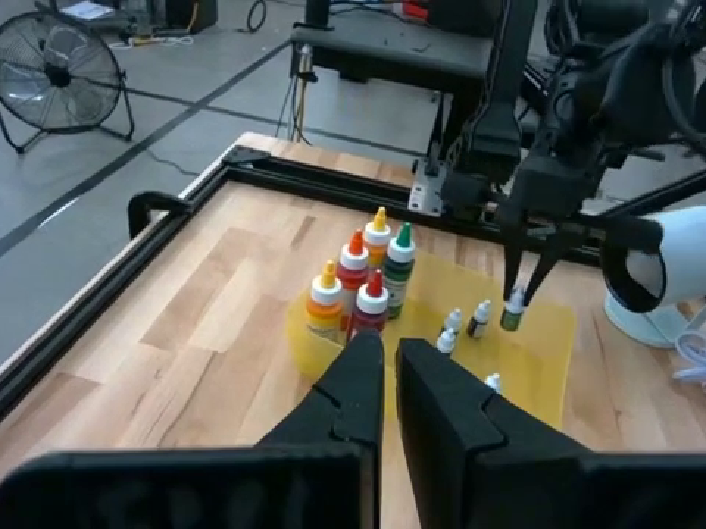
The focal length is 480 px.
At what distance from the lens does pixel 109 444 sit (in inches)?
15.08

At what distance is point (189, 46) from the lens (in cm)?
393.8

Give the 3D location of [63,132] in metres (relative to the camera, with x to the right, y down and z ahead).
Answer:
(-1.473, -0.671, 2.411)

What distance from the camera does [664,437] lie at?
470 mm

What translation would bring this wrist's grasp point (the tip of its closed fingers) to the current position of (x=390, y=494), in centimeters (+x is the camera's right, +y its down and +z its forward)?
(2.1, 16.8, 27.6)

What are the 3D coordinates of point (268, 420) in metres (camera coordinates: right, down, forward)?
(-0.075, 0.139, 0.422)

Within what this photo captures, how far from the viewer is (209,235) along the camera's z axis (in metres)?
0.621

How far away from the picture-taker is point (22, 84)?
7.281 ft

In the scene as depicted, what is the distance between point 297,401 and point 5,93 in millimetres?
2514

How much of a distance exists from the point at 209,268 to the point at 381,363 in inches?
20.30

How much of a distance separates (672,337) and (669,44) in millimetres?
381

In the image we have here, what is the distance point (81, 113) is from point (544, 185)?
2698 mm

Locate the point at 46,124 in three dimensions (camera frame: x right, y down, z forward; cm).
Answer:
(-153.1, -70.1, 235.9)

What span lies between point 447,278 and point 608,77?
0.278 m

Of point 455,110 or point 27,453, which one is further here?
point 455,110

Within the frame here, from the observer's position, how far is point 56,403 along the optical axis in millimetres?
404

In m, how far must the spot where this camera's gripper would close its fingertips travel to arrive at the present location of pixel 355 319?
0.334

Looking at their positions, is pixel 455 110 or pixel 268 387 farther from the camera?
pixel 455 110

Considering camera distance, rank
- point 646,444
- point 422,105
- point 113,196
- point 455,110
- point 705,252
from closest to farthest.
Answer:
point 646,444 < point 705,252 < point 455,110 < point 113,196 < point 422,105

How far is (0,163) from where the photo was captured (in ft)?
7.347

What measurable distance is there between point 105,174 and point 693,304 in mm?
2386

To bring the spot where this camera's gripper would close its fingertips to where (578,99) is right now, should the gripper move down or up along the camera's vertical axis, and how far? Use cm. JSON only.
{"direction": "up", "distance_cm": 15.3}

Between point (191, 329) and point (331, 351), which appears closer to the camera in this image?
point (331, 351)

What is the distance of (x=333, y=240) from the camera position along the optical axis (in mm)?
653

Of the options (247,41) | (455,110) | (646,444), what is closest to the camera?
(646,444)

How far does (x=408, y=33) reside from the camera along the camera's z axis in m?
1.045

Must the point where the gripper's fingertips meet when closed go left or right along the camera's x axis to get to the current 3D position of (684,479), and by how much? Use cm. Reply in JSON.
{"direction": "right", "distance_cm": 1.6}
